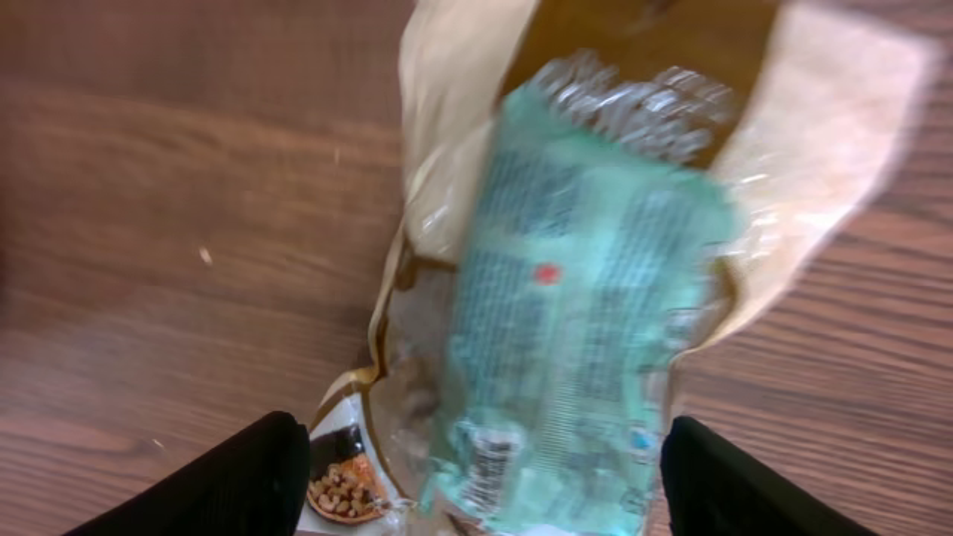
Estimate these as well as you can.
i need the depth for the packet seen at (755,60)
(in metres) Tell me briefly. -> 0.152 m from the camera.
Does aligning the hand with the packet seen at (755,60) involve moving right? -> yes
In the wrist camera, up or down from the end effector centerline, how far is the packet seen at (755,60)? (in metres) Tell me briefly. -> Estimate: 0.065 m up.
